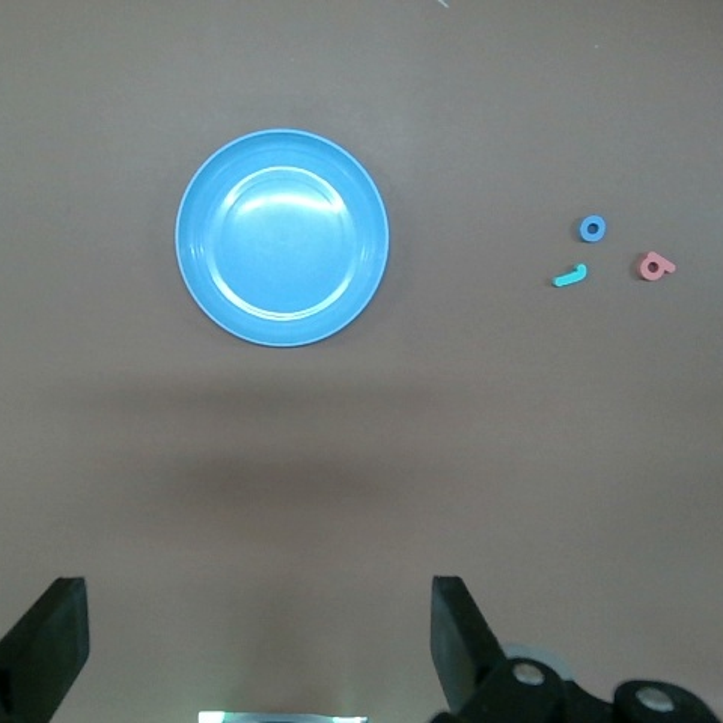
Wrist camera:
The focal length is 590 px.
the blue plate at <280, 238> distance (gripper tips): 0.438m.
